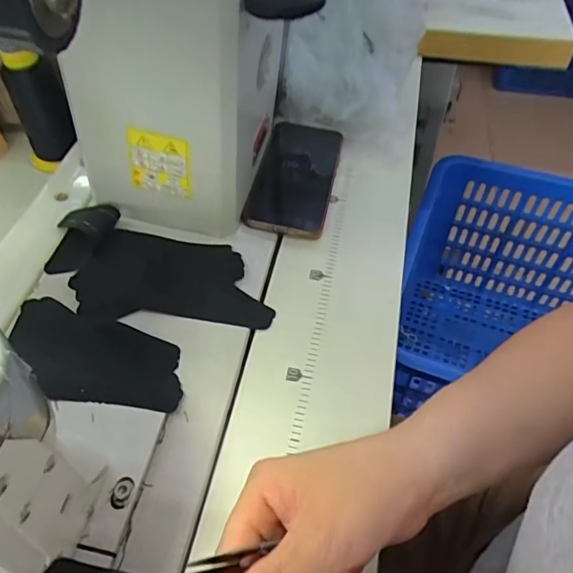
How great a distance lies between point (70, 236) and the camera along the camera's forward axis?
0.412 meters

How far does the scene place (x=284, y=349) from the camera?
1.288 ft

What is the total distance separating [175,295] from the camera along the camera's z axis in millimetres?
402

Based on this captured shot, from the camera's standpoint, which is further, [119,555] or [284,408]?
[284,408]

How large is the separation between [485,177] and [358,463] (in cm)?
69.7

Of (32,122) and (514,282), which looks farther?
(514,282)

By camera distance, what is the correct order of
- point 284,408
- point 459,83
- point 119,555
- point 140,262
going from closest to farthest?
point 119,555, point 284,408, point 140,262, point 459,83

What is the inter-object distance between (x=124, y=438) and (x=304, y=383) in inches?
5.19

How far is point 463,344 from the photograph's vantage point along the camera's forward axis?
3.034 feet

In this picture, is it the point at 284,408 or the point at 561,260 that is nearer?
the point at 284,408

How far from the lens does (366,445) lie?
24.7cm

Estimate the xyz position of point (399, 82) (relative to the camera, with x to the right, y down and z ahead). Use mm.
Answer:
(125, -224, 550)

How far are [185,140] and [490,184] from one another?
0.615 m

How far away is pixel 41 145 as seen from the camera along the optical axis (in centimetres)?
51.0

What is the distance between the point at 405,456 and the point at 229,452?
0.491ft

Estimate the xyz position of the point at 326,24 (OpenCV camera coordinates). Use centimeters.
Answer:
(4.2, -27.2, 51.7)

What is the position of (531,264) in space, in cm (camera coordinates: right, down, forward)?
(44.6, -4.1, 90.7)

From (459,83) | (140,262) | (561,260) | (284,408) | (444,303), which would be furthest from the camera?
(459,83)

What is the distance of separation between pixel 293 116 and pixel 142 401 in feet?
1.148

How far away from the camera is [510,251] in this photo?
0.910 m

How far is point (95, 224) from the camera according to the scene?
1.366 feet

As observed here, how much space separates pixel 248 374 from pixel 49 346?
0.473 ft

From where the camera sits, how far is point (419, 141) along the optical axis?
1042mm
